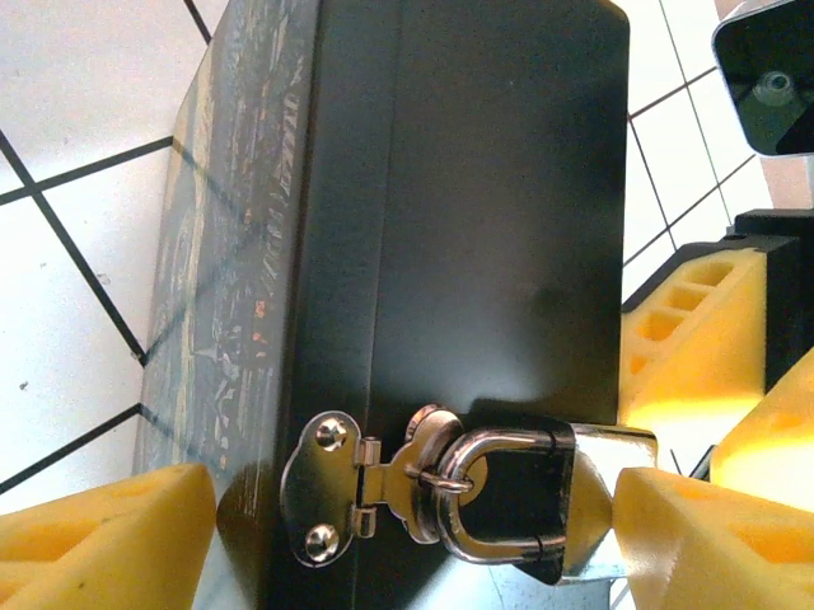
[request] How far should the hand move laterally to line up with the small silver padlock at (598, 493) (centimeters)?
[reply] Right: 3.6 cm.
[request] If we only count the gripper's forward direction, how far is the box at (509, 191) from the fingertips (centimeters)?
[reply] 3.2 cm.
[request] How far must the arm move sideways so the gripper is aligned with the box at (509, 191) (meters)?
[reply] Right: 0.019 m.
